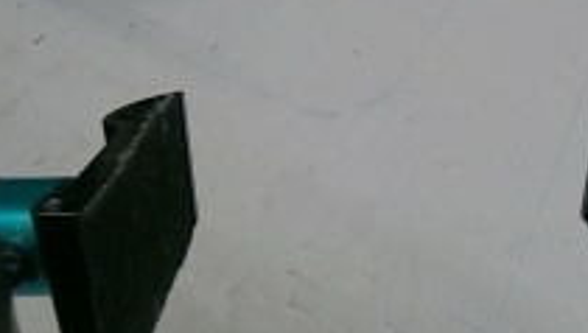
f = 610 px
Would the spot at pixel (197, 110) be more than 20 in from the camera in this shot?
no
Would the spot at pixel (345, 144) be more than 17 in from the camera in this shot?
no
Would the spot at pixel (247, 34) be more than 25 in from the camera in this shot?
no
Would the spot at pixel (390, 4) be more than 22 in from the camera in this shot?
no
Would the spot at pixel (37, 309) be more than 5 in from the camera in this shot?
yes
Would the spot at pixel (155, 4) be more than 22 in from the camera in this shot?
no
